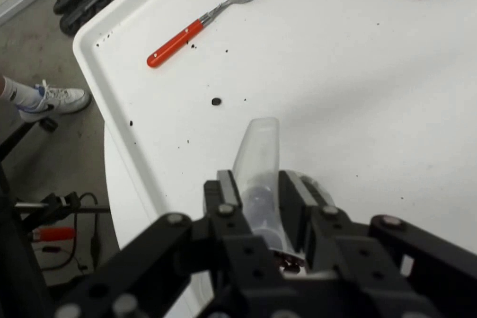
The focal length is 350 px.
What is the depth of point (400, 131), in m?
0.336
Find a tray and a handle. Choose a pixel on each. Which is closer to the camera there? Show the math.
Tray: pixel (358, 61), depth ≈ 36.3 cm
Handle: pixel (156, 59), depth ≈ 44.5 cm
Compare the depths: 36.3 < 44.5
Answer: tray
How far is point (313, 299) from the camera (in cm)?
8.9
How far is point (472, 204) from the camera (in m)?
0.306
